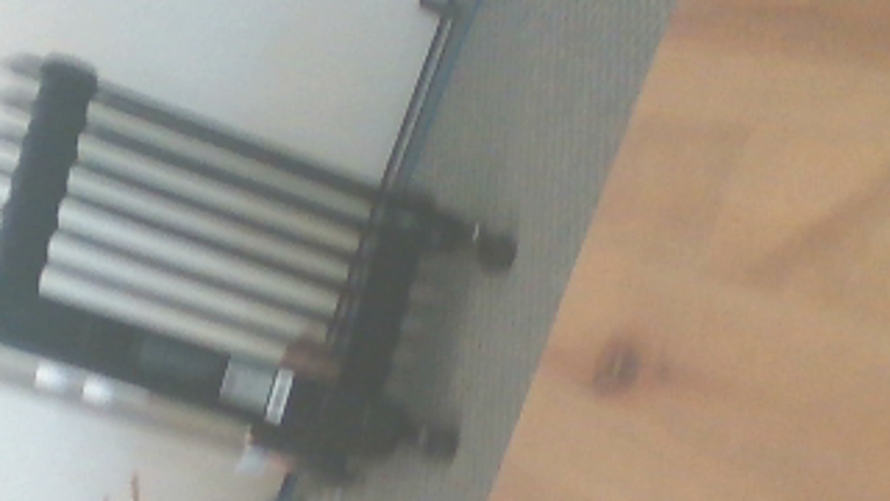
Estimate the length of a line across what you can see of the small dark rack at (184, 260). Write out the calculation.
True size ~ 32.4 cm
Edge pixels: (178, 399), (272, 146)
Size in the image = sqrt((272 - 178)**2 + (399 - 146)**2) = 270 px
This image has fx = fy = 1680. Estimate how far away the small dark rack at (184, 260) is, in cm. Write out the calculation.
Distance = focal length * true size / size in the image = 1680 * 32.4 / 270 = 201.6 cm
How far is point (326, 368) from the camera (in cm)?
208.5
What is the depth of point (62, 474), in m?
2.25
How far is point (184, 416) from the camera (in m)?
2.25
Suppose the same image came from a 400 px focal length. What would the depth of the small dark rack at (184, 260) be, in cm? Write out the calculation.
Distance = focal length * true size / size in the image = 400 * 32.4 / 270 = 48.0 cm
